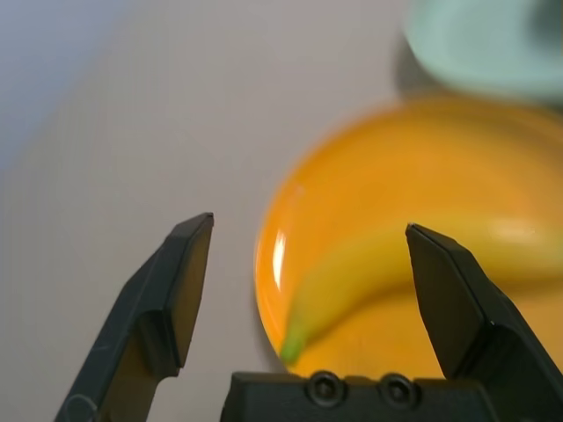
more distant of the point at (262,257) / the point at (427,258):
the point at (262,257)
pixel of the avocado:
not in frame
the point at (339,156) vs the point at (330,303) farther:
the point at (339,156)
banana position in the image:
(378,273)
